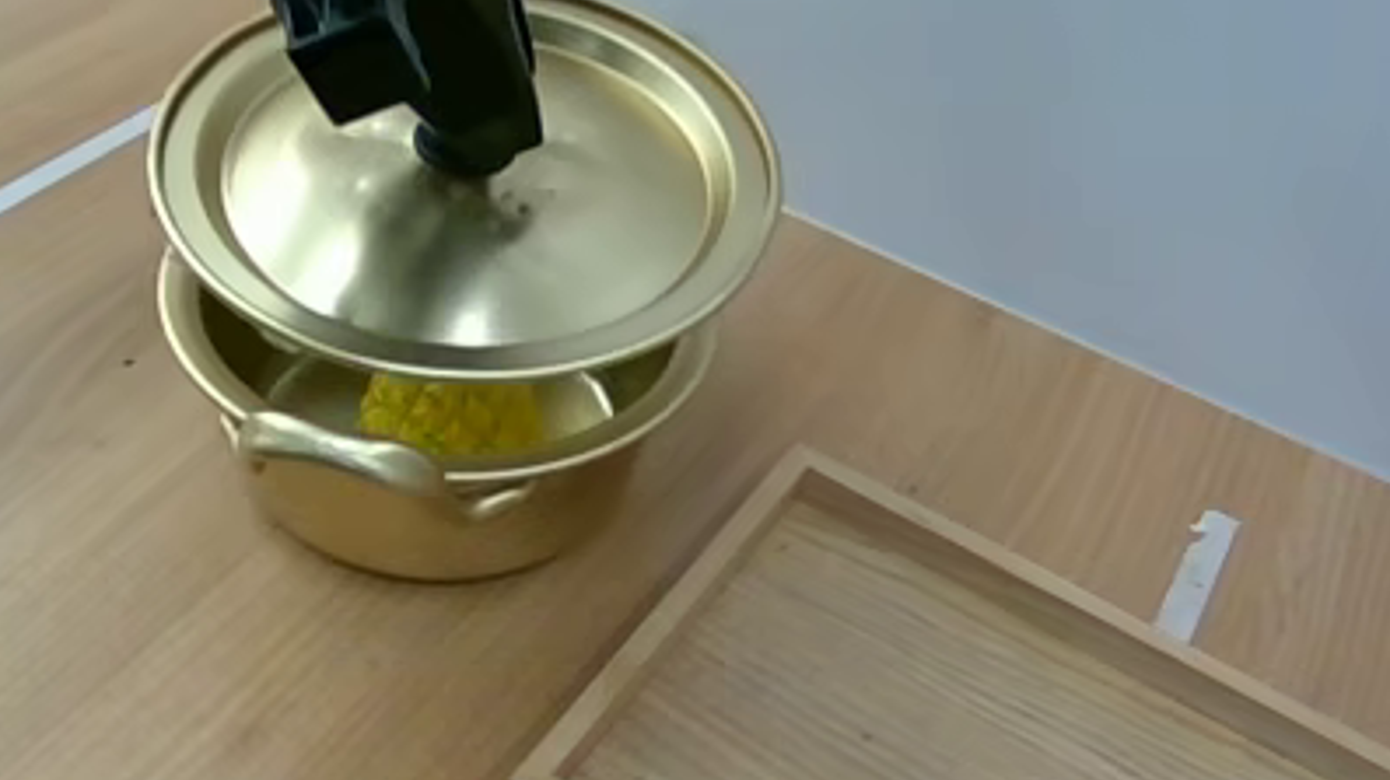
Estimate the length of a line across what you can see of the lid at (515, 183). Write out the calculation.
True span ≈ 16.9 cm
Edge pixels: (167, 225), (772, 153)
Span in pixels = sqrt((772 - 167)^2 + (225 - 153)^2) = 609 px
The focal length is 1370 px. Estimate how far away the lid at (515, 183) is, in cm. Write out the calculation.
Depth = focal length * true span / span in pixels = 1370 * 16.9 / 609 = 38.0 cm
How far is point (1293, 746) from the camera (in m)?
0.390
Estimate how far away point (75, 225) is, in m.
0.526
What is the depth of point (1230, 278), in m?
0.484
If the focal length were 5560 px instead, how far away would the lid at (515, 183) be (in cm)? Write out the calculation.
Depth = focal length * true span / span in pixels = 5560 * 16.9 / 609 = 154.3 cm
